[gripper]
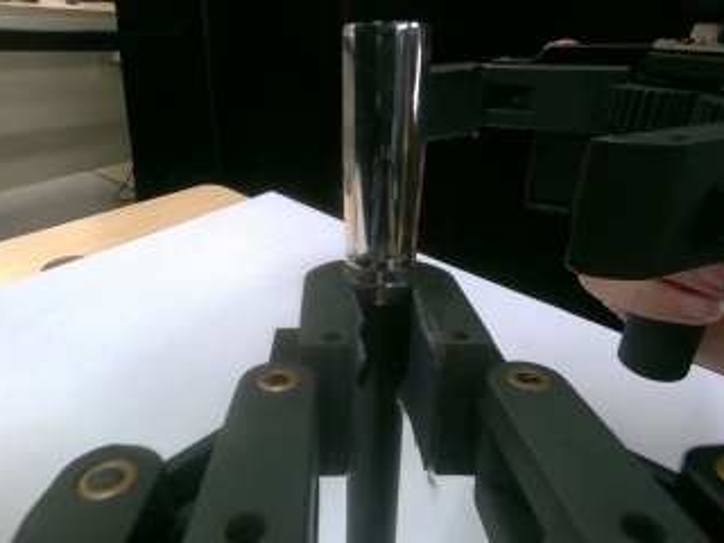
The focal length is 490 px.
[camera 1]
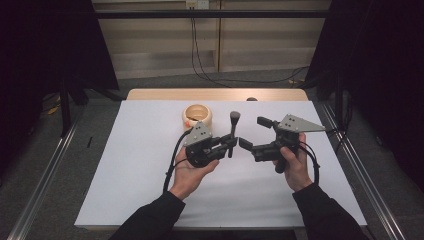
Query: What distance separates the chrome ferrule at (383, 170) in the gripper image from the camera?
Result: 75 mm.
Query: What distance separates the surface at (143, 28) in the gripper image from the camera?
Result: 1153 mm.
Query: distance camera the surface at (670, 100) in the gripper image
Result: 140 mm.
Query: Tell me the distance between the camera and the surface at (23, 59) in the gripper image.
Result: 1297 mm.
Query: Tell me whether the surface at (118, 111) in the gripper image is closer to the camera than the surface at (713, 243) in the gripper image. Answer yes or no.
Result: No.
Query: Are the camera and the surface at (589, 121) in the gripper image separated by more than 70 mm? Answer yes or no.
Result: Yes.
